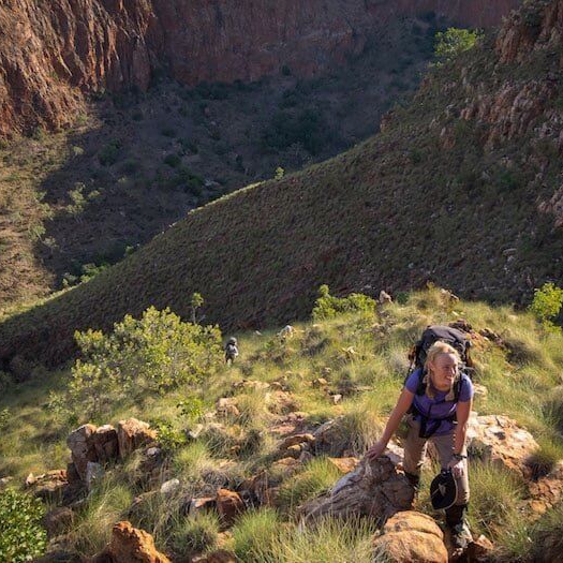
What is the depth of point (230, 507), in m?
4.117
